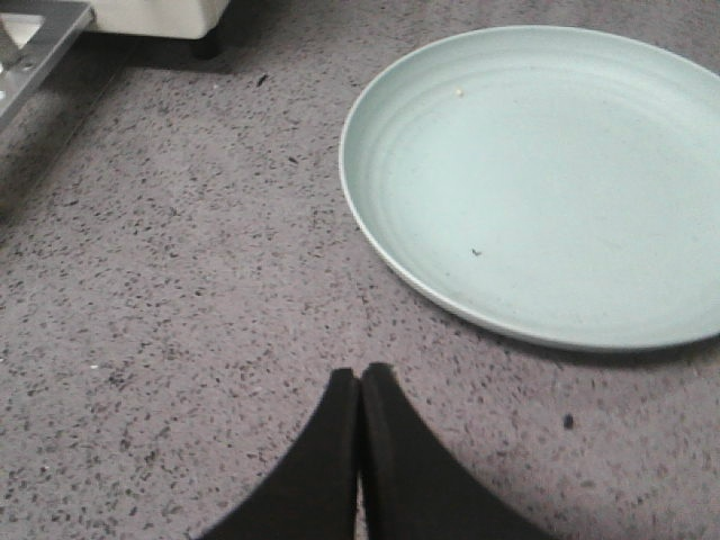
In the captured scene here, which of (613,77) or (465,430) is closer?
(465,430)

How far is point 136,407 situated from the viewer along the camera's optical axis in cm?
20.6

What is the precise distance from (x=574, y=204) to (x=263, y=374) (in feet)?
0.527

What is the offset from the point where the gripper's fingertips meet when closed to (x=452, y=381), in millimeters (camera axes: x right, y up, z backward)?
(33, -15, -93)

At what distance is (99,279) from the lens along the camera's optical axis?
0.244 metres

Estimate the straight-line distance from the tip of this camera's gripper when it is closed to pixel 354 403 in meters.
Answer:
0.023

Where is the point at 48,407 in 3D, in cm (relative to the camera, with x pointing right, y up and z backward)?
(-11.8, -5.6, -20.7)

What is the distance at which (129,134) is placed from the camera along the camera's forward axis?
304mm

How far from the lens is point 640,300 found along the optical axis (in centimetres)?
22.6

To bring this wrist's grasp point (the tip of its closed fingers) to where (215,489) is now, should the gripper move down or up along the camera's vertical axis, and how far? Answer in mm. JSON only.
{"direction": "down", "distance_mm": 47}

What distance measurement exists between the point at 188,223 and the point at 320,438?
0.200 meters

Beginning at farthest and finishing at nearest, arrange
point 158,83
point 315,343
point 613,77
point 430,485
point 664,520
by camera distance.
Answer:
point 158,83 → point 613,77 → point 315,343 → point 664,520 → point 430,485

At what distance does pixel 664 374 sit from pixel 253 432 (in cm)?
15.5

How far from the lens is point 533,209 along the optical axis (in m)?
0.258

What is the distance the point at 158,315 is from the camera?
23.1cm

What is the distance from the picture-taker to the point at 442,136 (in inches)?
11.46

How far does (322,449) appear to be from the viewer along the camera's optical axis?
8.1cm

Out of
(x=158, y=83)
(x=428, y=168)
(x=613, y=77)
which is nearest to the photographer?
(x=428, y=168)

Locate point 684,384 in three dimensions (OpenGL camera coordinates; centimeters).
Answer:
(12.0, -4.7, -20.8)

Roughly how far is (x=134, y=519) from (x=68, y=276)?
4.49 inches

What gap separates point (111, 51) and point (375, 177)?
0.208 metres

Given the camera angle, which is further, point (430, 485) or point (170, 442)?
point (170, 442)

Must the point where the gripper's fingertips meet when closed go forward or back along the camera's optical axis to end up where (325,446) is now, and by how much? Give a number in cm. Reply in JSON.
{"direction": "back", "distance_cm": 3.5}

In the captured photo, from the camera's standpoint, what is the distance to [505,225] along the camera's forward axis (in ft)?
0.829

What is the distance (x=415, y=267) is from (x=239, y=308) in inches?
3.03

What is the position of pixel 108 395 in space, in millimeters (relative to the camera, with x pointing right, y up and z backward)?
(-97, -52, -210)

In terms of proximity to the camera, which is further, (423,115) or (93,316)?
(423,115)
